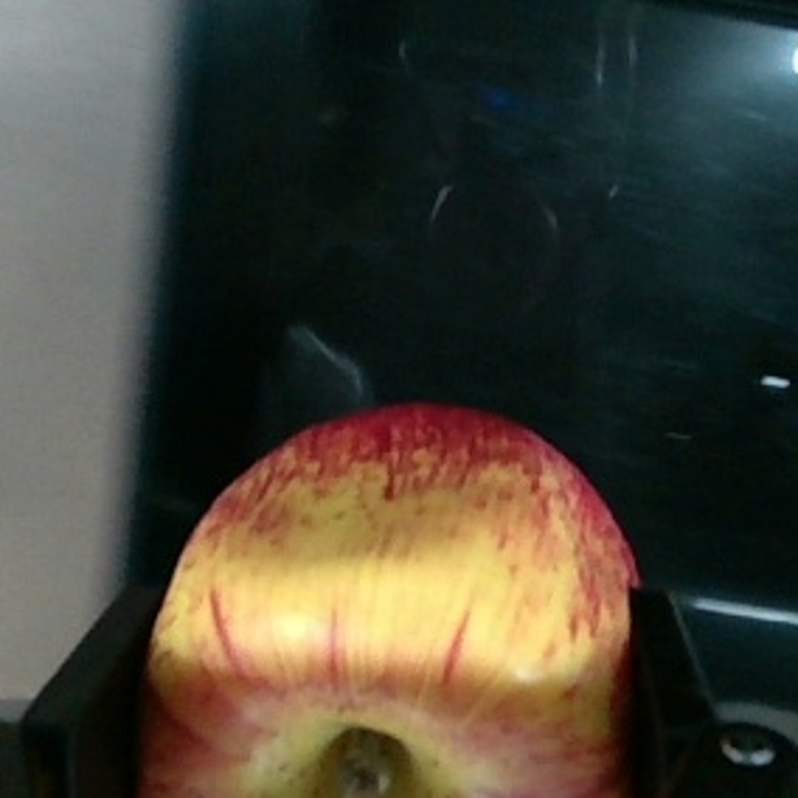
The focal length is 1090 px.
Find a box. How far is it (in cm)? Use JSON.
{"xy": [762, 279], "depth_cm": 31.5}
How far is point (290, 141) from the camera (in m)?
0.313
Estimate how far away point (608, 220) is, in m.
0.315
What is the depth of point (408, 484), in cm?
14.5
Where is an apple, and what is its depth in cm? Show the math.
Location: (389, 658)
Opposite edges: (147, 664), (630, 664)
Span in the image = 630 − 147 = 483 px
Actual span ≈ 6.1 cm
Distance = focal length × actual span / span in the image = 1090 × 6.1 / 483 = 13.8 cm
